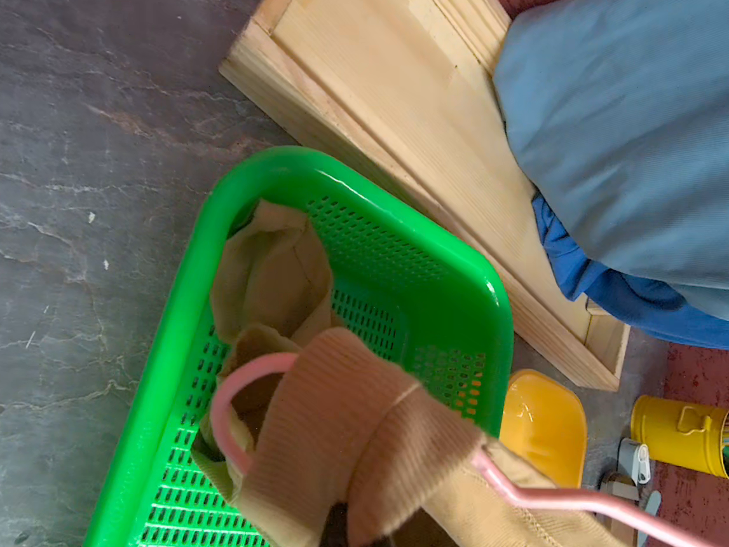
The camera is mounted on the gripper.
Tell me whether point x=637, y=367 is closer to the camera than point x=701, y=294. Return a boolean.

false

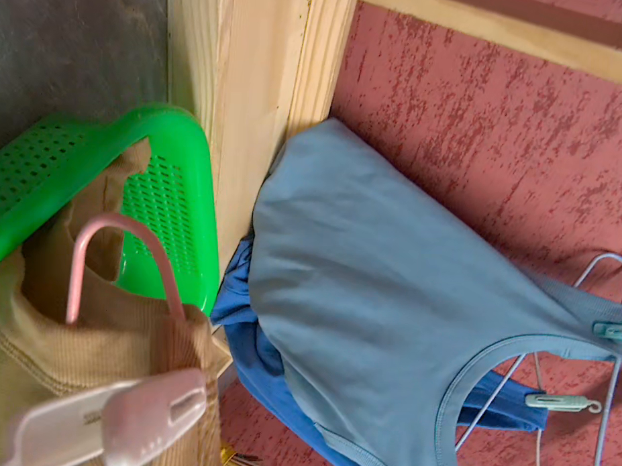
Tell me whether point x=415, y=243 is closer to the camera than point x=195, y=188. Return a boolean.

false

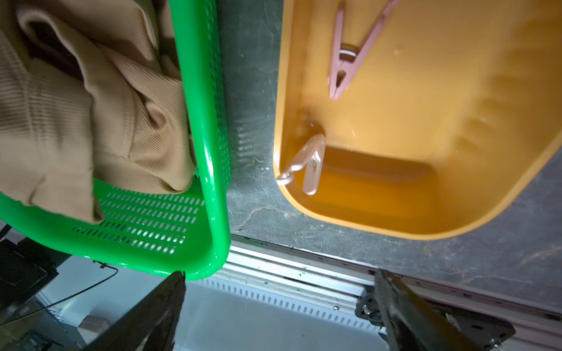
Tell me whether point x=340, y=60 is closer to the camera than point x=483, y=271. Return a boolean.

true

